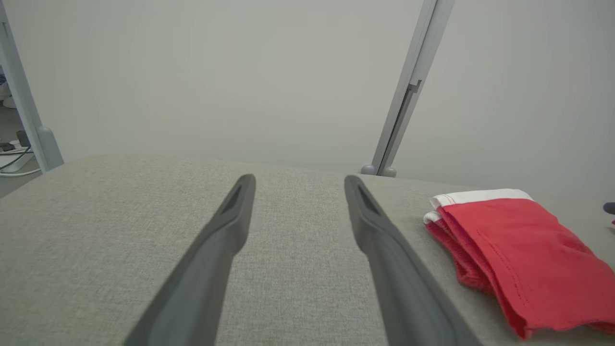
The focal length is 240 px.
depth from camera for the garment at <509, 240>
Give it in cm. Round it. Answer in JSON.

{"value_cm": 22}

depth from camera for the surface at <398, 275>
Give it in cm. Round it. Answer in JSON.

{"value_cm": 6}

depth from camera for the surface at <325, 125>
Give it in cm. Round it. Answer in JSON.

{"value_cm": 65}

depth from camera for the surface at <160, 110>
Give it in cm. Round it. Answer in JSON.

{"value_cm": 63}

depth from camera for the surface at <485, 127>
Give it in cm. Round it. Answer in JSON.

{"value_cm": 66}

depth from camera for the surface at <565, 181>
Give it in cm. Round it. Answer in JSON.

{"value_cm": 75}

